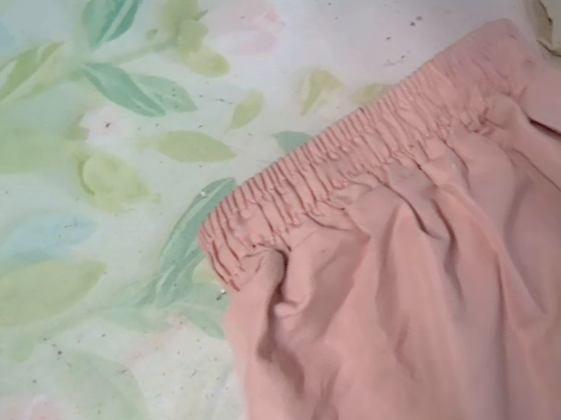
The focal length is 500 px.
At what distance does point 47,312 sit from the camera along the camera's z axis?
0.829 ft

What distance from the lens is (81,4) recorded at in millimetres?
306

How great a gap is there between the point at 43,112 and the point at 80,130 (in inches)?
0.74

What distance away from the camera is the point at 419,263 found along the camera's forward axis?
0.665 feet

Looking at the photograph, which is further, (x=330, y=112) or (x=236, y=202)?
(x=330, y=112)

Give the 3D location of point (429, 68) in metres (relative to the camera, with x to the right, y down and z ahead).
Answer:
(0.071, -0.063, 0.229)

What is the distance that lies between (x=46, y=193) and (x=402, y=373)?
0.590 feet

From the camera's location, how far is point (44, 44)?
29.8 centimetres

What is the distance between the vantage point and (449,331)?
0.194m

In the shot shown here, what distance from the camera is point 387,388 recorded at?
203 millimetres

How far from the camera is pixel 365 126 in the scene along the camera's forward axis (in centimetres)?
22.8

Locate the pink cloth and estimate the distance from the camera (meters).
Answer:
(518, 345), 0.195 meters

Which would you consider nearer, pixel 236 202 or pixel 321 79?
pixel 236 202

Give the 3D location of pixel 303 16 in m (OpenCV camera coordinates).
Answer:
(0.017, -0.106, 0.303)

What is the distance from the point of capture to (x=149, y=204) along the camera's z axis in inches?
10.50

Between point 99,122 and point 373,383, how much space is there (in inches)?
7.05

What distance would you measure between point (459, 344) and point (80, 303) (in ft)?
0.540

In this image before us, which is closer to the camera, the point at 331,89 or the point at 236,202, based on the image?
the point at 236,202
